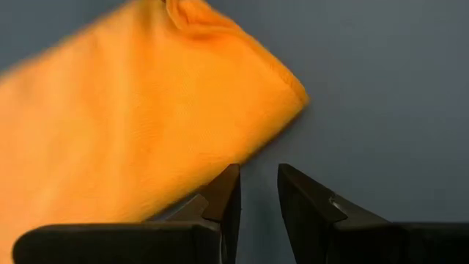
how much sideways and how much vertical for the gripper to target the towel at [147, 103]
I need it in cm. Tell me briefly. 6.3 centimeters to the left and 2.5 centimeters up.
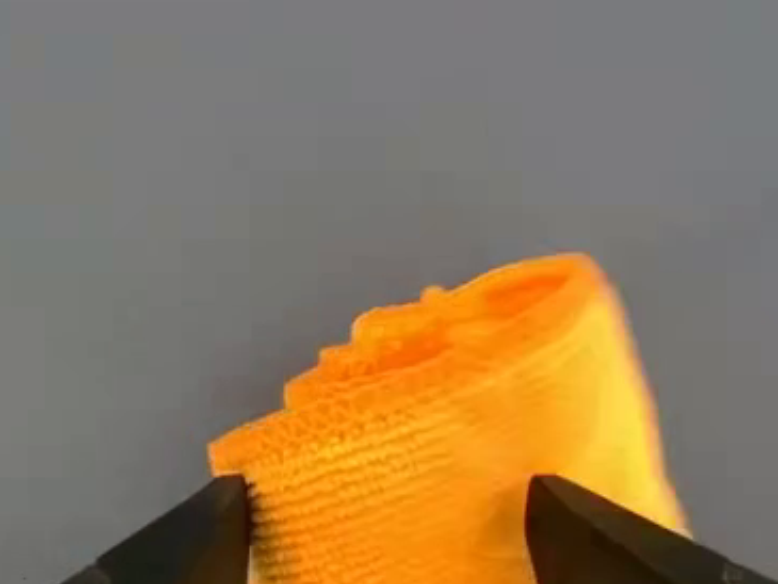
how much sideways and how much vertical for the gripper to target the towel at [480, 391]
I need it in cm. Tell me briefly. 1.2 centimeters to the right and 2.2 centimeters up.
